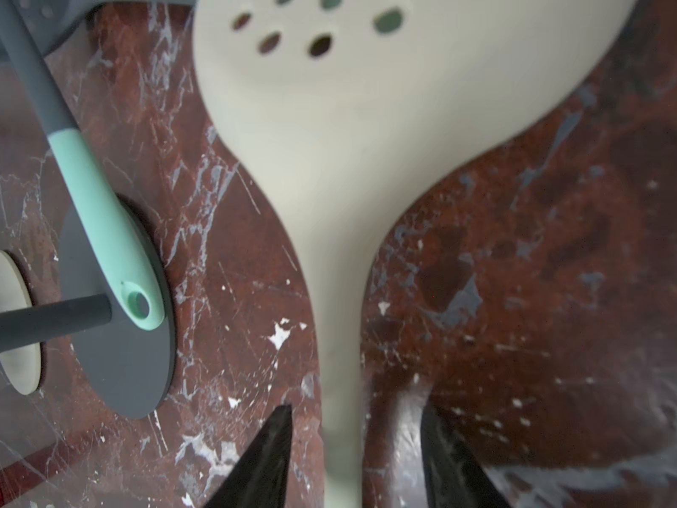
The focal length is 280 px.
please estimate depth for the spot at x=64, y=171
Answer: 15.4 cm
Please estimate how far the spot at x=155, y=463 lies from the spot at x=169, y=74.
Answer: 22.2 cm
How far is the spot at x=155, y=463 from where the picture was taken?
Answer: 19.7 cm
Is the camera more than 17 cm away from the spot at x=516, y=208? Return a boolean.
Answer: false
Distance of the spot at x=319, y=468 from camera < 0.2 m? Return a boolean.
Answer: true
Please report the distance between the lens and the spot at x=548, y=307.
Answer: 7.4 cm
